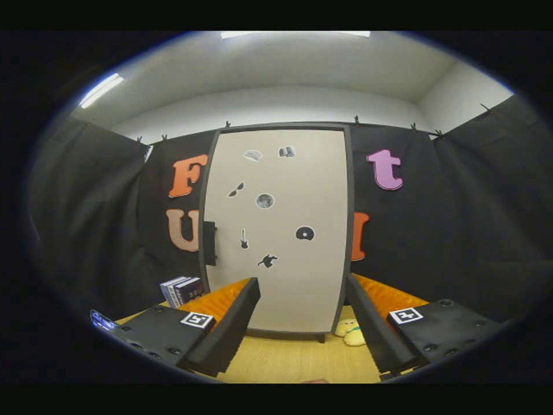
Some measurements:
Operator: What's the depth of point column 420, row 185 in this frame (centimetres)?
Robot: The depth is 79.5 centimetres.
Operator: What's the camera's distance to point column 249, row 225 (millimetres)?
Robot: Roughly 467 millimetres from the viewpoint.
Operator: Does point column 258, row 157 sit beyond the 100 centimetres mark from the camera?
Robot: no
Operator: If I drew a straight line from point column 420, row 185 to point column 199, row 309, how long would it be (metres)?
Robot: That's roughly 1.098 metres.
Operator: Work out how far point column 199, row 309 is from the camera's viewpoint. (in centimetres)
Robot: The camera is 9.4 centimetres from point column 199, row 309.
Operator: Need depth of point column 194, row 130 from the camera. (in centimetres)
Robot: Roughly 173.7 centimetres.
